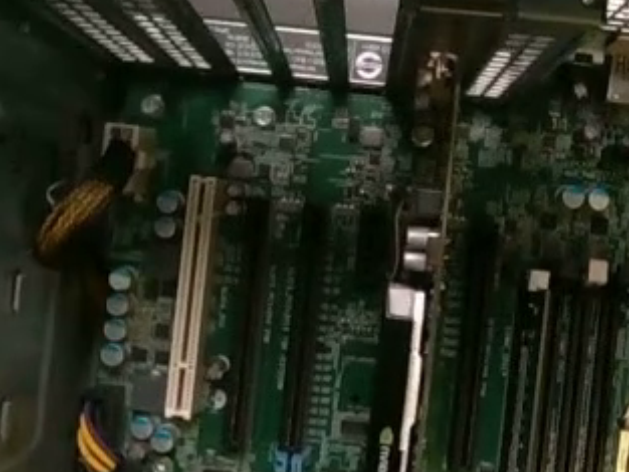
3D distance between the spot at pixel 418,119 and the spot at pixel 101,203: 0.12m
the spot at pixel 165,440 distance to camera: 0.29m
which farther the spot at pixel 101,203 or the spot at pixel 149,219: the spot at pixel 149,219
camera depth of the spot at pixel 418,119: 0.29m
